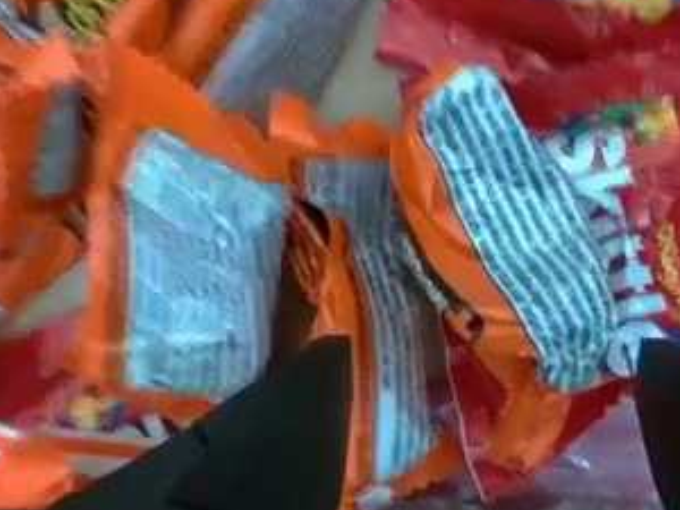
Depth estimate for pixel x=529, y=207, please.
[1] 282 mm
[2] 180 mm
[3] 115 mm
[4] 442 mm
Answer:
3
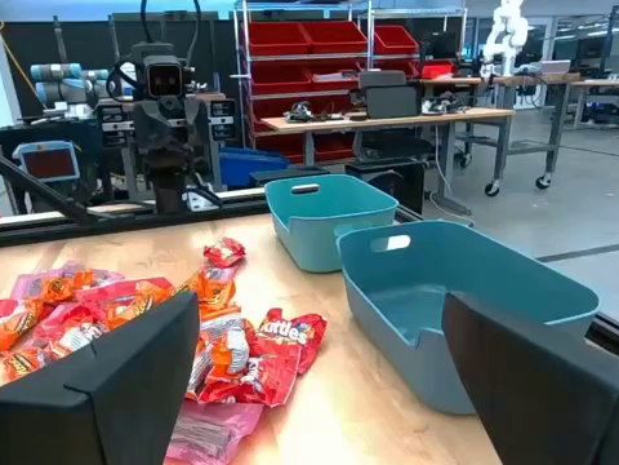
Depth estimate for pixel x=292, y=248, please.
[1] 2034 mm
[2] 540 mm
[3] 278 mm
[4] 1048 mm
Answer:
2
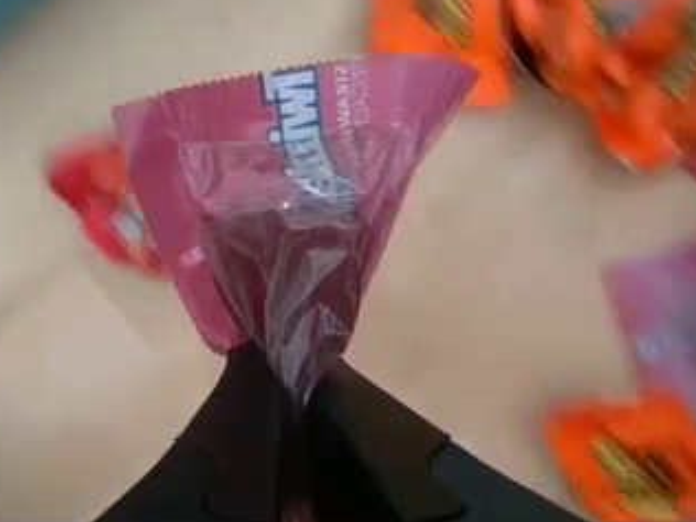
Depth estimate for pixel x=661, y=203, please.
[1] 164 mm
[2] 292 mm
[3] 92 mm
Answer:
2
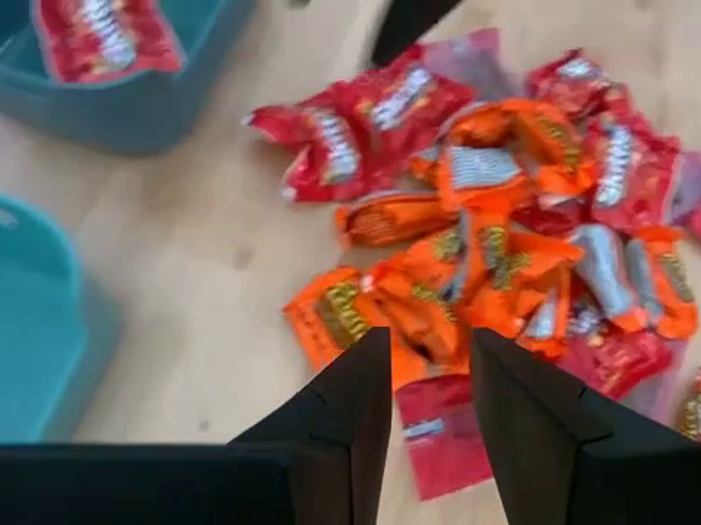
Depth estimate for pixel x=500, y=308, please.
[1] 466 mm
[2] 233 mm
Answer:
2
